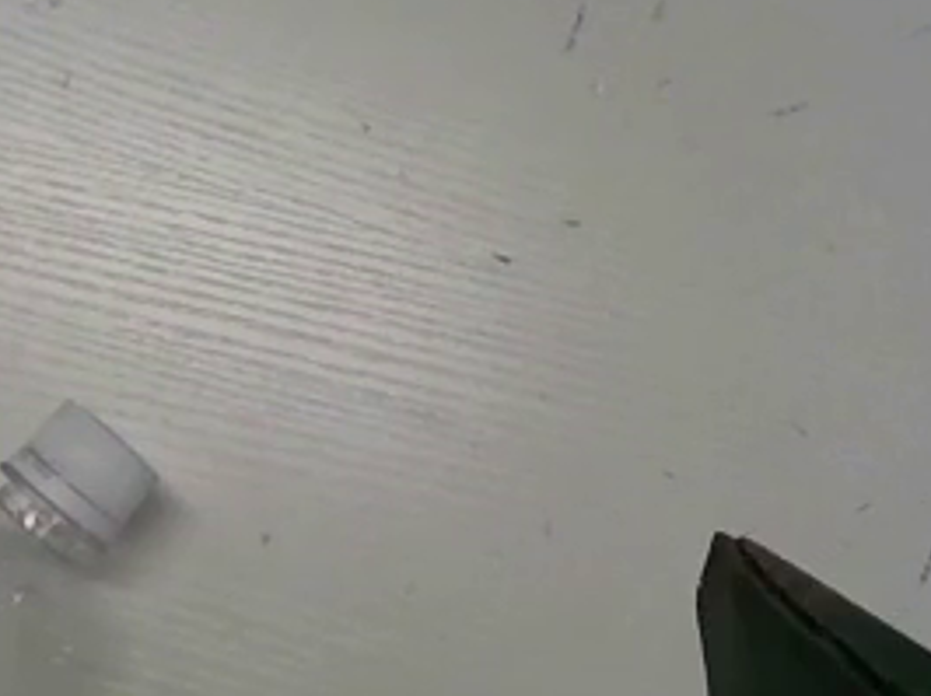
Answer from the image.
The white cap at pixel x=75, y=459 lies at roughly 31.7 cm from the camera.
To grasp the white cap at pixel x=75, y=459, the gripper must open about 3.0 cm.
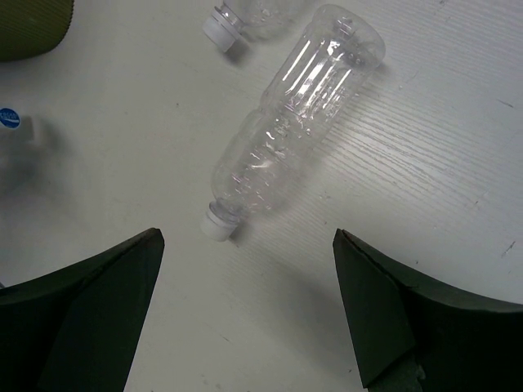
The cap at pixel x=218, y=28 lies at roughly 27.7 cm from the camera.
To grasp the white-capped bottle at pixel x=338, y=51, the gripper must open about 6.2 cm.
